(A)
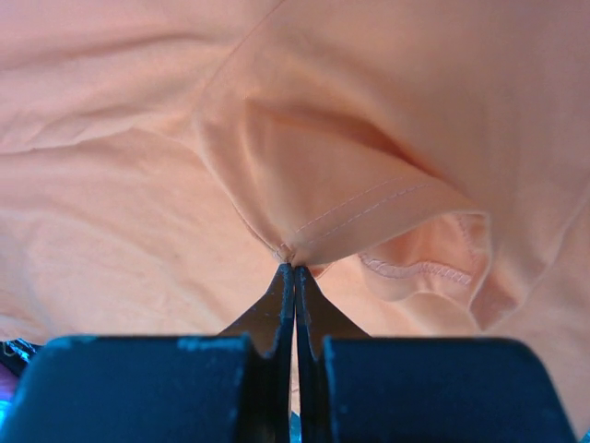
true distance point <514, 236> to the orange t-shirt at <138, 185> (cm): 20.1
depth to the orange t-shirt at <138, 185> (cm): 21.4
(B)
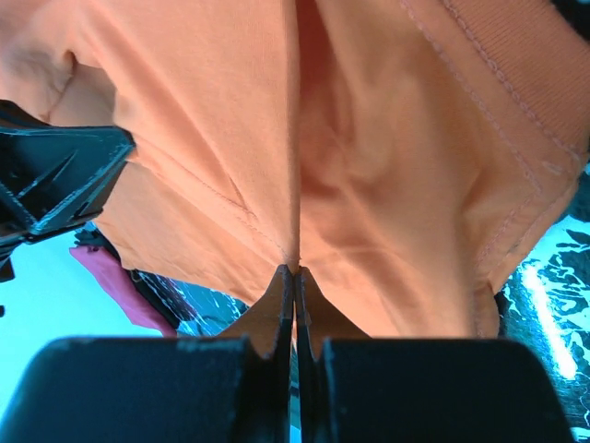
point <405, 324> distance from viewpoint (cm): 17.7
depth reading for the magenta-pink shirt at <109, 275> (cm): 61.2
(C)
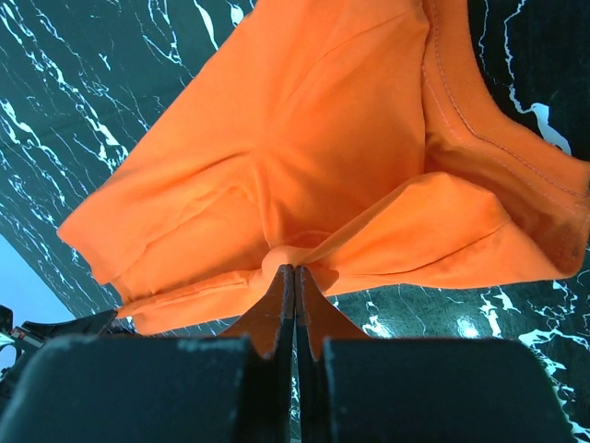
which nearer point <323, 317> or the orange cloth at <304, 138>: point <323, 317>
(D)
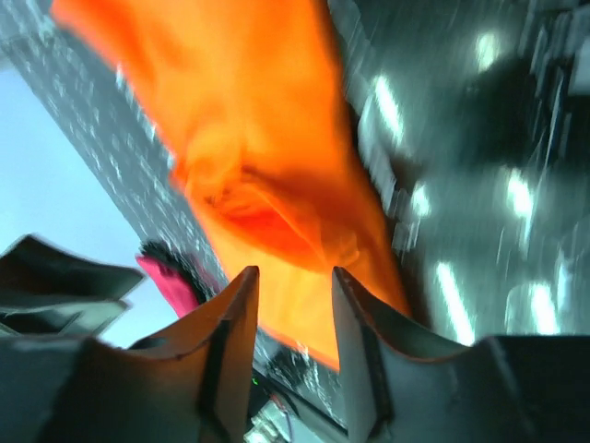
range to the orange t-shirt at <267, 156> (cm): 19.0
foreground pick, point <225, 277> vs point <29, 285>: point <29, 285>
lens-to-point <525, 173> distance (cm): 11.7
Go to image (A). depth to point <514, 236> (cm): 16.1
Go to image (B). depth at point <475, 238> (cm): 13.3
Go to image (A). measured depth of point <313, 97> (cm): 15.3
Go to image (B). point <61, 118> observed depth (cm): 33.9
